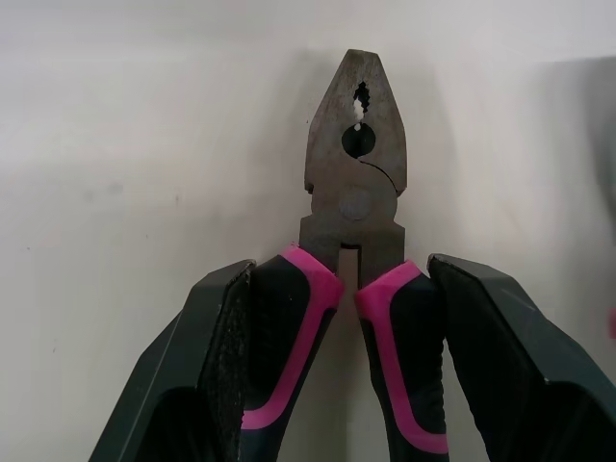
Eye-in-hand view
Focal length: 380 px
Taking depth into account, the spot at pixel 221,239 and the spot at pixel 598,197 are 4.7 inches apart.
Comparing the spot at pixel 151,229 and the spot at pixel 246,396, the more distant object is the spot at pixel 151,229.
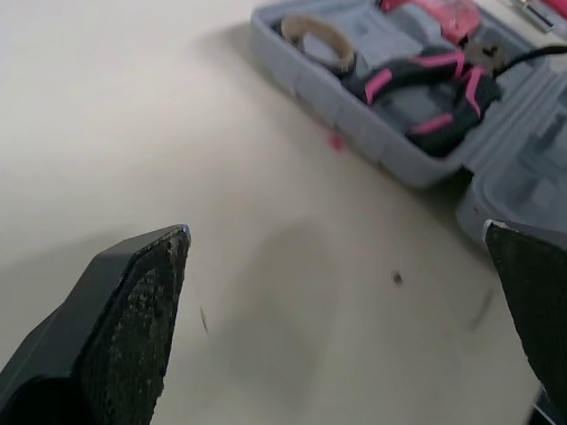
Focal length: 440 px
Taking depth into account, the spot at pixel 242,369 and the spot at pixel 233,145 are 3.1 inches apart.
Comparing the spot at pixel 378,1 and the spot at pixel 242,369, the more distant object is the spot at pixel 378,1.
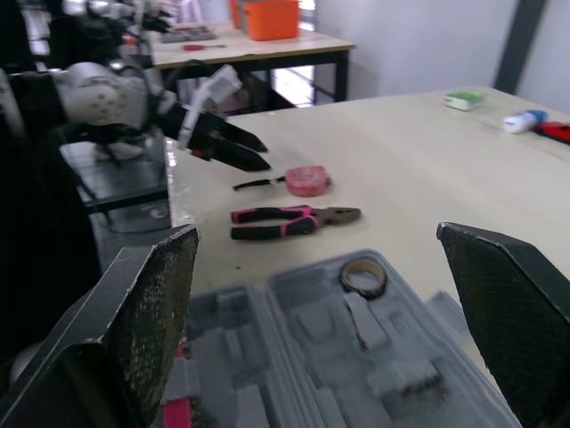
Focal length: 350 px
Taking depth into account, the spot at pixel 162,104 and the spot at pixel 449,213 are 14.9 inches apart.
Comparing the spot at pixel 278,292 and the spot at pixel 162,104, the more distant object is the spot at pixel 162,104.
